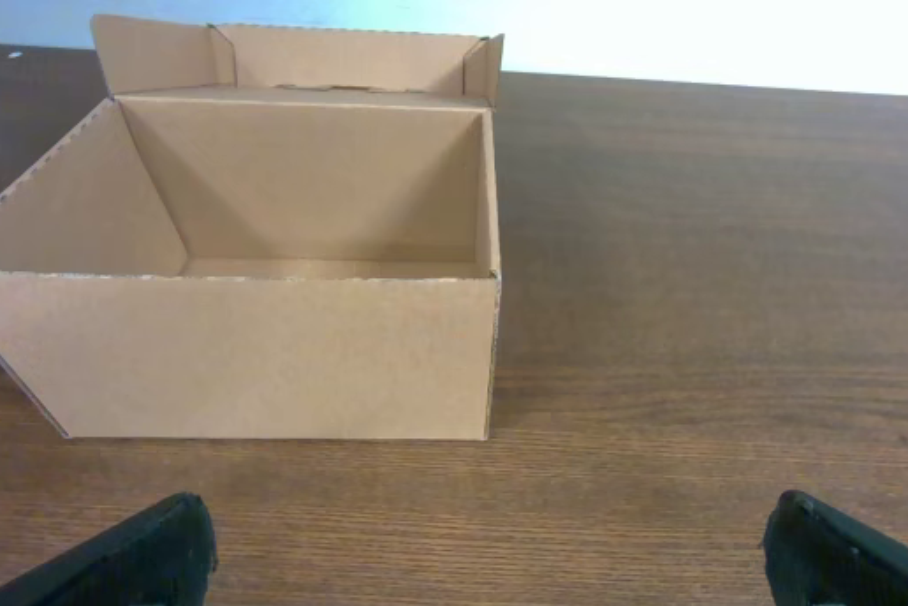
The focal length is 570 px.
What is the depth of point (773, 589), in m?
0.094
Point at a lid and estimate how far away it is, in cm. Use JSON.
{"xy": [161, 55], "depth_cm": 33.9}
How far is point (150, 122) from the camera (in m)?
0.300
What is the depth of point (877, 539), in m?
0.074
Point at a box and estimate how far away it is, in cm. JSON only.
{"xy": [222, 280], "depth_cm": 19.3}
